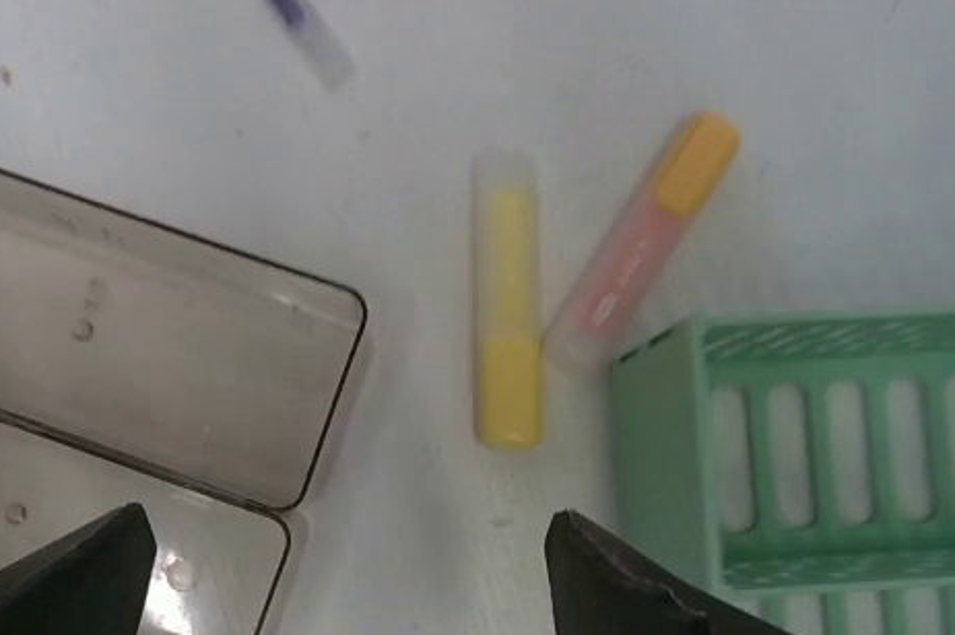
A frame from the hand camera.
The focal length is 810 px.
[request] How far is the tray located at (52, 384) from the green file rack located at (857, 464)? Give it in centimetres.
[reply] Roughly 32.6 centimetres in a straight line.
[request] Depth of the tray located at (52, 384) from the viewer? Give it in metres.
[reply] I'd say 0.328 metres.
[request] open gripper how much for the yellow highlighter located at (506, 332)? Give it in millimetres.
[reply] Looks like 26 millimetres.
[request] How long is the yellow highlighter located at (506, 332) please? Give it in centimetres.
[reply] Looks like 12.2 centimetres.
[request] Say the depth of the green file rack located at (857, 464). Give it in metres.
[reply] 0.321 metres, roughly.
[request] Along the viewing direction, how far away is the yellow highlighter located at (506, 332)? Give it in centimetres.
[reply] About 31.8 centimetres.
